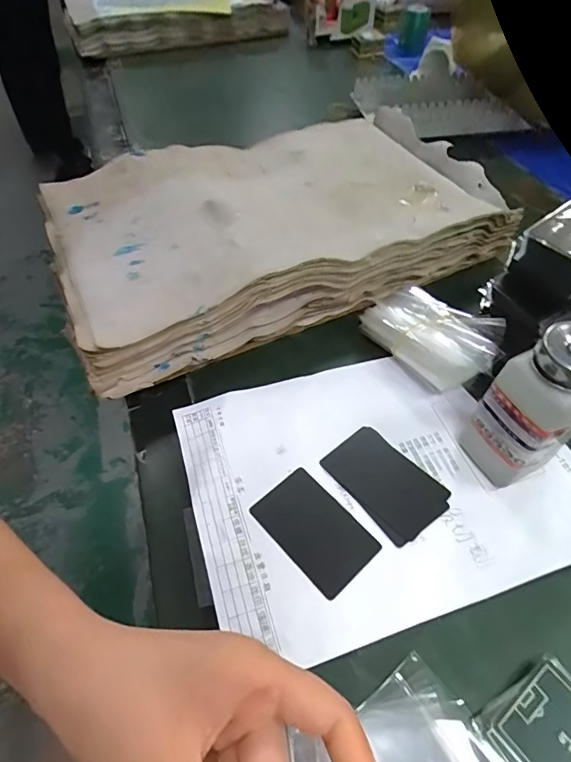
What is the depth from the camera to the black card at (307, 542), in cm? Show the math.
Edge pixels: (270, 490), (356, 575)
Physical size across the view ≈ 8.7 cm
Apparent size = √((356 − 270)² + (575 − 490)²) = 121 px
Focal length ≈ 460 px
Depth = focal length × physical size ÷ apparent size = 460 × 8.7 ÷ 121 = 33.1 cm
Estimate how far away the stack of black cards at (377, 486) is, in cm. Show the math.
Edge pixels: (347, 438), (428, 526)
Physical size across the view ≈ 9.3 cm
Apparent size = √((428 − 347)² + (526 − 438)²) = 120 px
Depth = focal length × physical size ÷ apparent size = 460 × 9.3 ÷ 120 = 35.6 cm
